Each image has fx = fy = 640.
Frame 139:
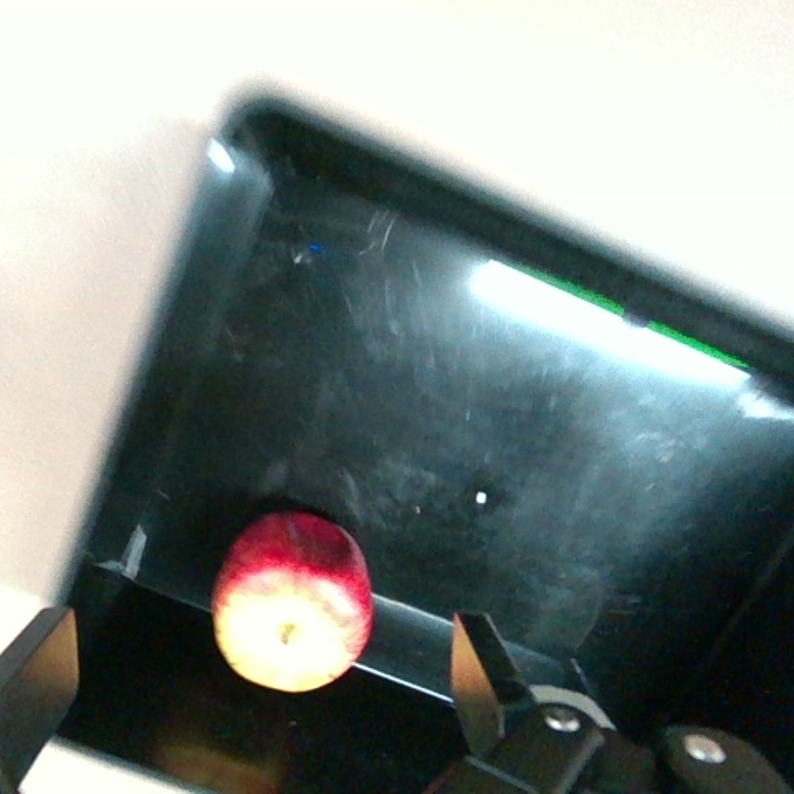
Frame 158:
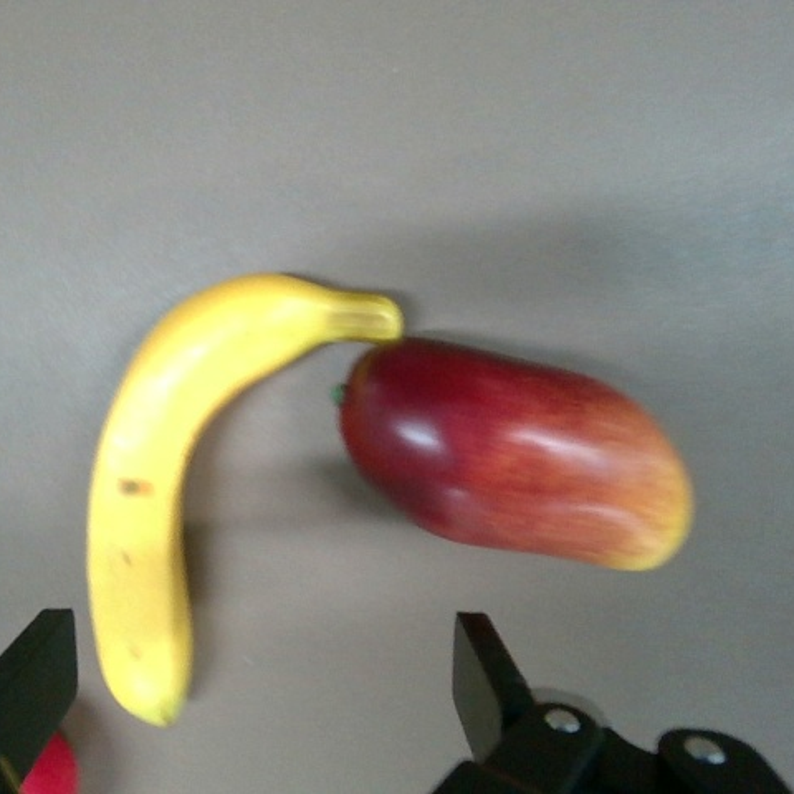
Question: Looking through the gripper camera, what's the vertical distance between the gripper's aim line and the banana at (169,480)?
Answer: 0.029 m up in the tool frame.

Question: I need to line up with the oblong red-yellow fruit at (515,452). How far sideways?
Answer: Maybe 0.073 m right.

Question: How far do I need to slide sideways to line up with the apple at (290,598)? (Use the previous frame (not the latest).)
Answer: Approximately 0.005 m right.

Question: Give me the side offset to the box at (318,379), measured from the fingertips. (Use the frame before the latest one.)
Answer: 0.016 m right, roughly.

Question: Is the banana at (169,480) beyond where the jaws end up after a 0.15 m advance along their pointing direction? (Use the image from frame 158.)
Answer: no

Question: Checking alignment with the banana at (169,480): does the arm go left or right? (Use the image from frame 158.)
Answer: Looks like left.

